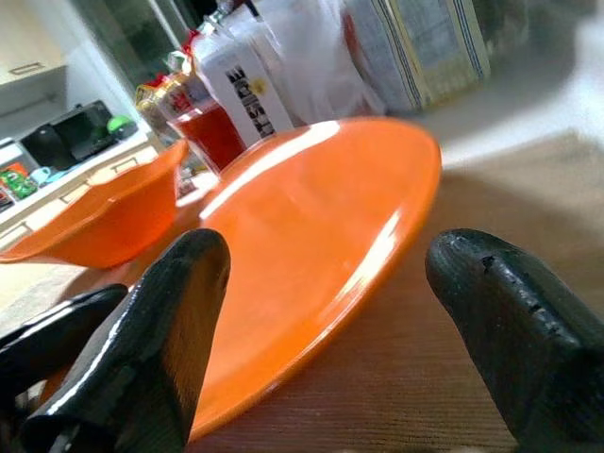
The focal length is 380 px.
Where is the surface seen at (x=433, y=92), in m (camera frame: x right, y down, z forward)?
(0.105, -0.105, 0.304)

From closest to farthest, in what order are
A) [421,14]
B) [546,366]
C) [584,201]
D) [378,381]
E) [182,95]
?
1. [546,366]
2. [378,381]
3. [584,201]
4. [421,14]
5. [182,95]

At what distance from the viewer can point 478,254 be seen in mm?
79

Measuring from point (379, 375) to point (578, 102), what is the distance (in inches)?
7.70

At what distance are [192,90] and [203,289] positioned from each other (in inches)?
16.93

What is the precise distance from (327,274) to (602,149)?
133 mm

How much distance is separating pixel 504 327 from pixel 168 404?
6.1 cm

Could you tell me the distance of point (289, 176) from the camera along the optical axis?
0.275m

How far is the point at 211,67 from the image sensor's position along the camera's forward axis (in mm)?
301

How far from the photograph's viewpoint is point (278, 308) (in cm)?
15.7

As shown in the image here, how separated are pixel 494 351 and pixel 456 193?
0.125 metres

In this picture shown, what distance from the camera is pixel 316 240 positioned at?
0.617 ft

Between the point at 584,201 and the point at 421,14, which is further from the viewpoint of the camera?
the point at 421,14

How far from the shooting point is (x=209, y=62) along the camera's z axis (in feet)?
0.981

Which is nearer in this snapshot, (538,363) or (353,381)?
(538,363)

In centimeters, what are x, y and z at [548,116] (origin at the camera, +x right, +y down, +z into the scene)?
(14.0, -6.1, 21.6)

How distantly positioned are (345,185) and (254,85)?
14.0cm

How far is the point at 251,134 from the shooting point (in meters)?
0.330

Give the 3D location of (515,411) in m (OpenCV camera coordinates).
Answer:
(0.039, 0.034, 0.069)

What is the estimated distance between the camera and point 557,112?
0.703 ft

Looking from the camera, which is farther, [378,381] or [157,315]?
[378,381]

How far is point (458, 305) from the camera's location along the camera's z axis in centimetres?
8.8

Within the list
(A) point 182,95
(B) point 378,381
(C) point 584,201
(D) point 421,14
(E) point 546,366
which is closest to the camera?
(E) point 546,366
